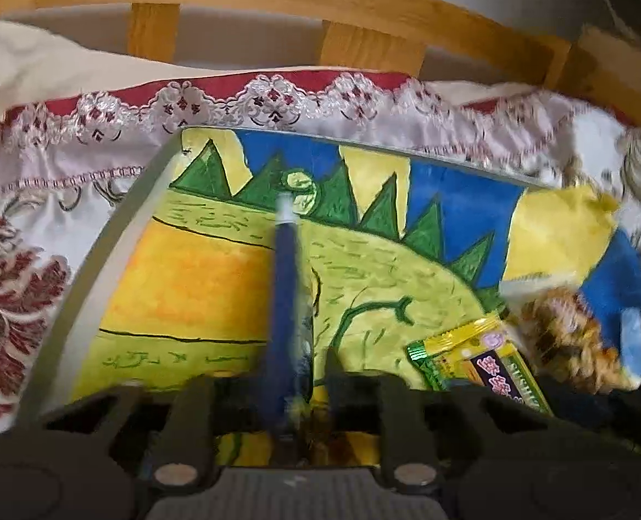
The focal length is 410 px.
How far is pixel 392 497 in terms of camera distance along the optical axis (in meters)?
0.055

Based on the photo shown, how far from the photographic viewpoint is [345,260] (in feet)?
0.824

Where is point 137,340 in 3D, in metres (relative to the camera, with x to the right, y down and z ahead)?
(-0.093, 0.041, 0.191)

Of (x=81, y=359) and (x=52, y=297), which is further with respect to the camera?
(x=52, y=297)

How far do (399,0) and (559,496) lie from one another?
1.399ft

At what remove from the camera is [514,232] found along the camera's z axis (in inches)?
11.34

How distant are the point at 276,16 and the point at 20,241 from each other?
0.296 metres

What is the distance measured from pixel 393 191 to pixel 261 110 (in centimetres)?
11.4

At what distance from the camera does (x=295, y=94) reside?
0.291m

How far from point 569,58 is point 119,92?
52.7 centimetres

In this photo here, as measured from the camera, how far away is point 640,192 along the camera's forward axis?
0.282 meters

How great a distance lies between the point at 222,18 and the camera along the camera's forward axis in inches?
12.69

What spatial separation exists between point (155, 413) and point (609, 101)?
1.929 feet

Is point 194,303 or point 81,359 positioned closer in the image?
point 81,359

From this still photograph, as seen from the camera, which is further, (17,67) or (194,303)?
(17,67)

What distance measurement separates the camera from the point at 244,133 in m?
0.281

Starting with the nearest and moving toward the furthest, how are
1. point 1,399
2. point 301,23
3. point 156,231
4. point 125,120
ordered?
point 1,399
point 156,231
point 125,120
point 301,23

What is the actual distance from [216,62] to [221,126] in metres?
0.115

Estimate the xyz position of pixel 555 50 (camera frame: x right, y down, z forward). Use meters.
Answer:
(0.320, -0.279, 0.428)

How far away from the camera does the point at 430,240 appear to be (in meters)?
0.272

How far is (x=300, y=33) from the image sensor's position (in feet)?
1.159

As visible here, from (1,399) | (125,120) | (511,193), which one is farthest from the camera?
(511,193)

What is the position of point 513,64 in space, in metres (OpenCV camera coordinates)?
(0.246, -0.245, 0.430)
